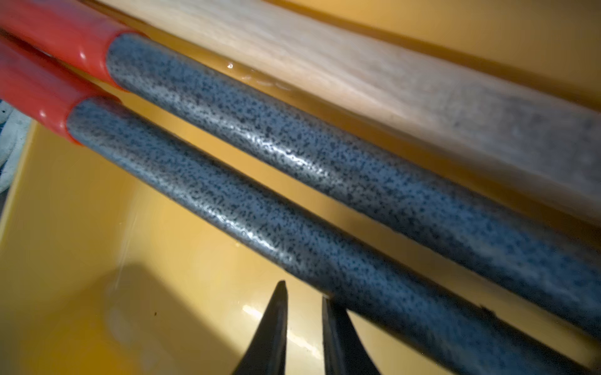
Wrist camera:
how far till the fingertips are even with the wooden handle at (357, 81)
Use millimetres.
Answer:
It's 15 mm.
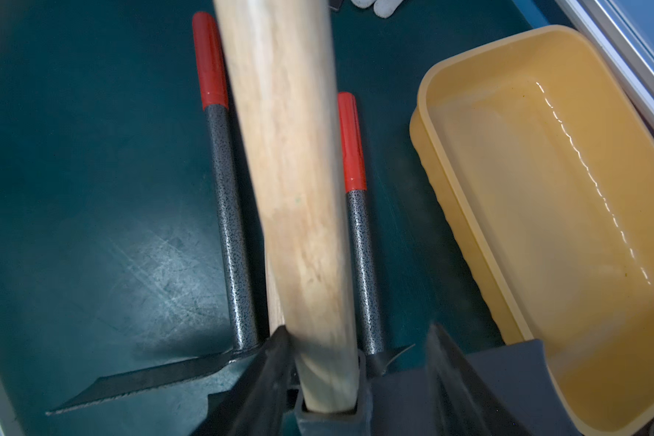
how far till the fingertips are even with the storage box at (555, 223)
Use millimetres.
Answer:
It's 214 mm.
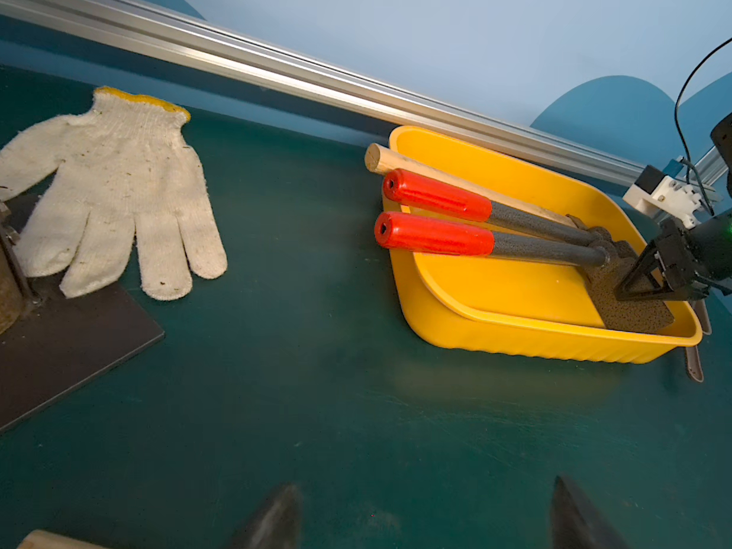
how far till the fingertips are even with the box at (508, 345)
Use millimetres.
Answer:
It's 211 mm.
